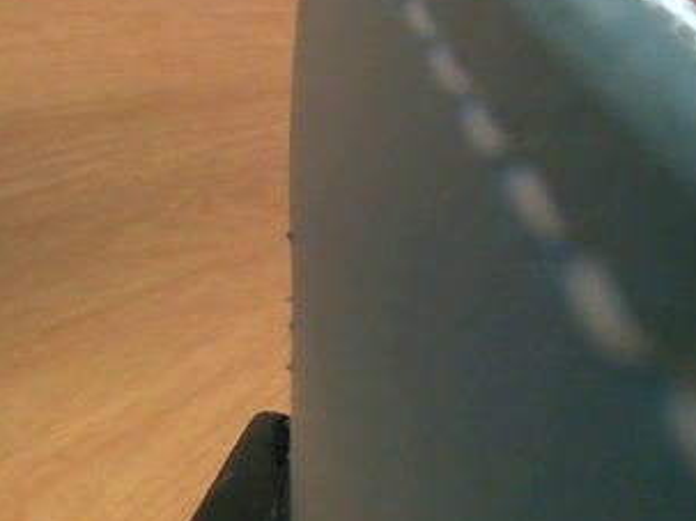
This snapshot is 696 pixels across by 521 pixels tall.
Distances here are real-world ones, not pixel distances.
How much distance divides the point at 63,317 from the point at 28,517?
0.341 ft

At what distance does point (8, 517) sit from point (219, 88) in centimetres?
36.8

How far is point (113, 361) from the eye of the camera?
444mm

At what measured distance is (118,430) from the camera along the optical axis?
422mm

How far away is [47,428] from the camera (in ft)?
1.315

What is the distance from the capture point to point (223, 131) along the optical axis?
2.032 ft

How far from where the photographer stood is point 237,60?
0.692m

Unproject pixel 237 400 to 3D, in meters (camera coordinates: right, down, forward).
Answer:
(-0.057, 0.071, 0.476)

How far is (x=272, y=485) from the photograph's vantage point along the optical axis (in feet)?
0.258

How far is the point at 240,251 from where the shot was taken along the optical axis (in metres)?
0.551

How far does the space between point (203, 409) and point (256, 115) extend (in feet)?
0.878

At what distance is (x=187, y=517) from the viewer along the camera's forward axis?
41.7 centimetres

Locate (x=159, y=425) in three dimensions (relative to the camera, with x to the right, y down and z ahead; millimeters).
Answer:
(-90, 77, 437)

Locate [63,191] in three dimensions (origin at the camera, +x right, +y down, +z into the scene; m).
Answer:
(-0.158, -0.039, 0.495)

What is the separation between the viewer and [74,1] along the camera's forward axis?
0.614m
